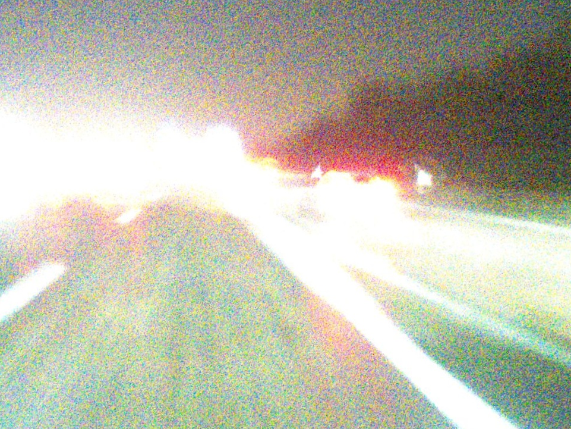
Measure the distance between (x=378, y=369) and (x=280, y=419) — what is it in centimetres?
158

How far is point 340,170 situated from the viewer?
24495 millimetres

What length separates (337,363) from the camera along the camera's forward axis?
24.2 feet

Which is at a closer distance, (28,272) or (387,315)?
(387,315)

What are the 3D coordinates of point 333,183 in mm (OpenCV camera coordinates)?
(1203, -752, 24622)

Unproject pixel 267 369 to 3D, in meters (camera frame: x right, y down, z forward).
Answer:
(-0.13, 1.08, 7.08)

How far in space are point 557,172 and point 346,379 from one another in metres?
46.6

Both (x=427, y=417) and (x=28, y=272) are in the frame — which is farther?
(x=28, y=272)

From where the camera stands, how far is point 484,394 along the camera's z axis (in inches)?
254

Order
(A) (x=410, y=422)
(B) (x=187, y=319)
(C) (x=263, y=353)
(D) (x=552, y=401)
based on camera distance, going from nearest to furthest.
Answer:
1. (A) (x=410, y=422)
2. (D) (x=552, y=401)
3. (C) (x=263, y=353)
4. (B) (x=187, y=319)

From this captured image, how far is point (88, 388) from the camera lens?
6451 millimetres

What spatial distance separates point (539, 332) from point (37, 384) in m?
4.63

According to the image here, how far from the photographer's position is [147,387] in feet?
21.5

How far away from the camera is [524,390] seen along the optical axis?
6671 mm

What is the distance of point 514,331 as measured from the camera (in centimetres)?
900

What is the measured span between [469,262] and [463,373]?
8.61 m

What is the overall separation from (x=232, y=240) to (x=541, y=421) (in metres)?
13.4

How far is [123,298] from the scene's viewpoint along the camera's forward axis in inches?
416

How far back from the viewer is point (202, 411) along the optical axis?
241 inches

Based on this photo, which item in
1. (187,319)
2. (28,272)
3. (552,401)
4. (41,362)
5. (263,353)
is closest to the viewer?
(552,401)

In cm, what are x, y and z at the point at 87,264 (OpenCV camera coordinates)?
(-285, 68, 1365)

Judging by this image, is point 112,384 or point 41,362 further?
point 41,362

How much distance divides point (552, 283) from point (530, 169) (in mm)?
40947
